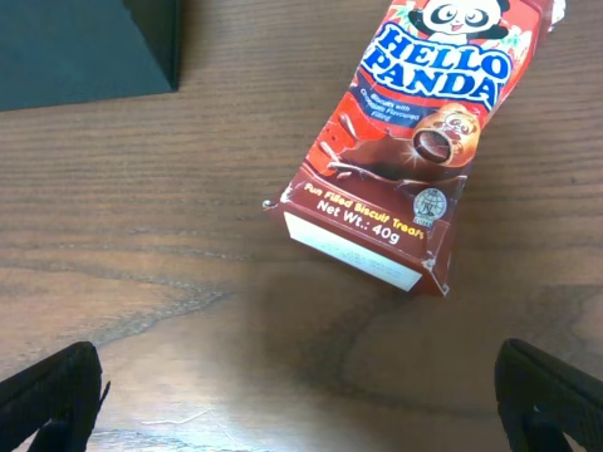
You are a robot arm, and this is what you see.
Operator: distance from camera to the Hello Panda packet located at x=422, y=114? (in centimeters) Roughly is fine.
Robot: 15
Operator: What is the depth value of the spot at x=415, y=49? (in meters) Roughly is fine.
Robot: 0.16
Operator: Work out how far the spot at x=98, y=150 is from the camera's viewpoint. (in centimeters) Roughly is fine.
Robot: 21
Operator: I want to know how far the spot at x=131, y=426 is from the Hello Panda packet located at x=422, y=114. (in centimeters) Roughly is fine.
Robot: 17
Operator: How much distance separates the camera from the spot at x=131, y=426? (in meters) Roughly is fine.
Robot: 0.17
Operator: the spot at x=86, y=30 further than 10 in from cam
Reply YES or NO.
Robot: NO
